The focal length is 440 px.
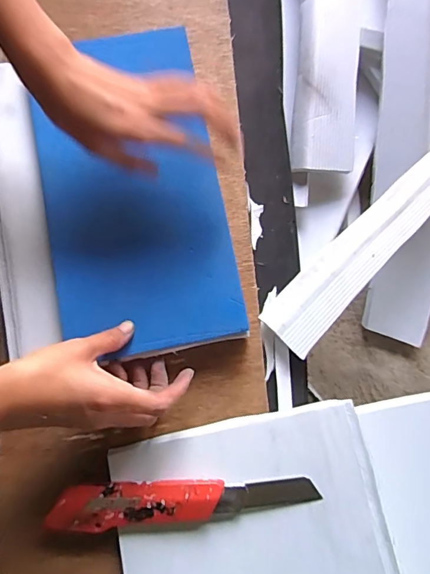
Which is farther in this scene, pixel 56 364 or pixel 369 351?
pixel 369 351

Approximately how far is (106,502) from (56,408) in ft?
0.35

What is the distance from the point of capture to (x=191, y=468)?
376 millimetres

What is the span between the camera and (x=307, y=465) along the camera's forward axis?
375mm

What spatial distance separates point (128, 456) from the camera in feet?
1.24

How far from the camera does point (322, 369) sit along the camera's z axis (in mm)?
475

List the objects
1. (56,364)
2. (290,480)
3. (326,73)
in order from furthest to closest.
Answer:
(326,73) > (290,480) > (56,364)

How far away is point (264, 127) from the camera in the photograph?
41.8cm

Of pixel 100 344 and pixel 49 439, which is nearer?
pixel 100 344

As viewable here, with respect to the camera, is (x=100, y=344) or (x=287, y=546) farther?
(x=287, y=546)

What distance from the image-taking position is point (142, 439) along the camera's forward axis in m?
0.39

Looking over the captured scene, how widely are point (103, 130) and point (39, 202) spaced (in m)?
0.11

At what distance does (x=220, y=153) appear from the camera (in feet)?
1.12

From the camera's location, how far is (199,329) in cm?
37.0

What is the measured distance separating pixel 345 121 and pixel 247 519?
37.3 centimetres

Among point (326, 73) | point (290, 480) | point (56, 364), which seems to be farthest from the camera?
point (326, 73)

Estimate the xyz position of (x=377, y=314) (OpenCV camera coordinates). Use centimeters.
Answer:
(16.9, 2.5, 47.4)

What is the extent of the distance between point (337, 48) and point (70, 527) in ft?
1.62

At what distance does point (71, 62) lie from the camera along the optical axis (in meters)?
0.30

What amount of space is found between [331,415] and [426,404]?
9.0 cm

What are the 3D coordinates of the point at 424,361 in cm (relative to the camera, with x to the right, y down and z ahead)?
(21.9, 7.3, 48.1)

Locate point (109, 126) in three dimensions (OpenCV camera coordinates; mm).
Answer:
(-77, -117, 303)

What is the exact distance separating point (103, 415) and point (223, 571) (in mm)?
164
